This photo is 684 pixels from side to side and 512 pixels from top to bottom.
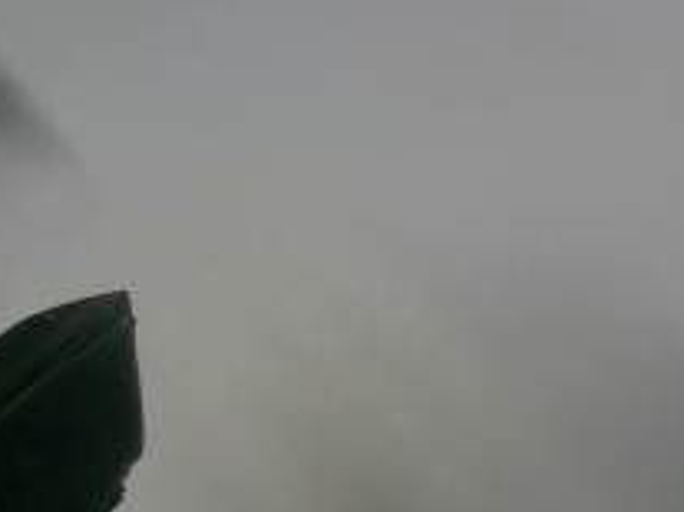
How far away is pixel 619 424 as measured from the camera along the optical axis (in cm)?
16.6

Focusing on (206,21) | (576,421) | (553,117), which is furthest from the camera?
(206,21)

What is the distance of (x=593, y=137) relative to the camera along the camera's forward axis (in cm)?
23.2

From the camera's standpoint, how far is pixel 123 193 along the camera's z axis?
0.26m

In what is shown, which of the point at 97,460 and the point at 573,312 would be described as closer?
the point at 97,460

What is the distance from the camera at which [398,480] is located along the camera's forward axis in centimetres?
17.0

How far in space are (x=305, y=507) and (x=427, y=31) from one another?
196 millimetres

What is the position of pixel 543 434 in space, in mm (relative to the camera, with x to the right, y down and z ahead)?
(49, 43, 169)

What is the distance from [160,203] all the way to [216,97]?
0.188 ft

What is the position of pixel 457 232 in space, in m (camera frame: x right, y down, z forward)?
(0.036, -0.007, 0.217)

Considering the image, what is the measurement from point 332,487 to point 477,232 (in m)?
0.09

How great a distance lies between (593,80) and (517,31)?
0.04 meters

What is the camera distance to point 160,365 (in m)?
0.21

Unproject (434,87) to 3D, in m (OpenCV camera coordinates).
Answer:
(0.035, -0.062, 0.266)

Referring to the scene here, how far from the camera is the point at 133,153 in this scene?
0.28 metres

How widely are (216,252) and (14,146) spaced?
11.4 centimetres

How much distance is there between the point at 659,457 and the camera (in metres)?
0.16

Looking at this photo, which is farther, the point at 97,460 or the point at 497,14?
the point at 497,14

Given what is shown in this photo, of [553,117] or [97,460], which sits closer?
[97,460]

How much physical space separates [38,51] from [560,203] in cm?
24.9

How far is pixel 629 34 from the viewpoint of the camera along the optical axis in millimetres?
263

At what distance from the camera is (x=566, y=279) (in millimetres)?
197

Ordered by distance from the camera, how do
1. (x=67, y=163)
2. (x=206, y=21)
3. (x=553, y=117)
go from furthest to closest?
(x=206, y=21) → (x=67, y=163) → (x=553, y=117)
